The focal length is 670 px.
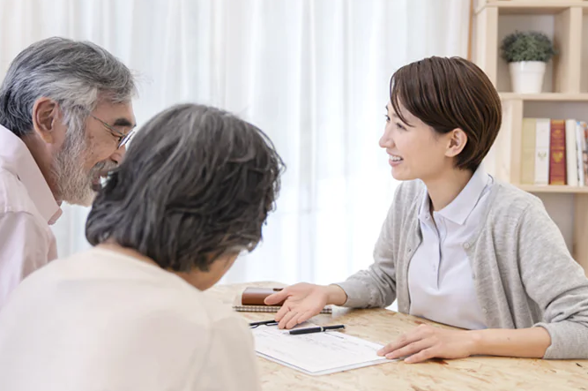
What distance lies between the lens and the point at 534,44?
10.6ft

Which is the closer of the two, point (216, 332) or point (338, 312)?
point (216, 332)

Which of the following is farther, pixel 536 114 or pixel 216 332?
pixel 536 114

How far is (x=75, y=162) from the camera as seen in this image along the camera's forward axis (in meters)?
1.57

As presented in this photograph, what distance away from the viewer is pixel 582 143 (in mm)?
3232

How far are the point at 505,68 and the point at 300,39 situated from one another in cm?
106

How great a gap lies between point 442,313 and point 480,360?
1.48 feet

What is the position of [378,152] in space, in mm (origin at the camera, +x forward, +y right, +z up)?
(3495, 440, 225)

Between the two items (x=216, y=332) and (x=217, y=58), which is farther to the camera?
(x=217, y=58)

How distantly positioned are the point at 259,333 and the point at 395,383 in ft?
1.40

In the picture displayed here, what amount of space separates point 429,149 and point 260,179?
1122 millimetres

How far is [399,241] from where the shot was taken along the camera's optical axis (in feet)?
6.64

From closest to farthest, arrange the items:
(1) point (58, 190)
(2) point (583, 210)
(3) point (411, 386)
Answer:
(3) point (411, 386) < (1) point (58, 190) < (2) point (583, 210)

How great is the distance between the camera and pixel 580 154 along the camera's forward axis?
323cm

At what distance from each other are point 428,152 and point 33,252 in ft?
3.55

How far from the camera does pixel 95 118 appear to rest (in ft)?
5.19

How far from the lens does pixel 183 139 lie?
79 cm

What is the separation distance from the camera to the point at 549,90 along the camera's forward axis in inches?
136

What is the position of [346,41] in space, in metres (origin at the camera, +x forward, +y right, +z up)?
(3.45, 0.27, 0.79)

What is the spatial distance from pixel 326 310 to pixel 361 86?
192 cm

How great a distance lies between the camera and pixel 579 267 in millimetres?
1577

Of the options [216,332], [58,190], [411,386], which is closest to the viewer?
[216,332]

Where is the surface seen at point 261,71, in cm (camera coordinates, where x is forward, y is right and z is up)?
(344, -17, 63)
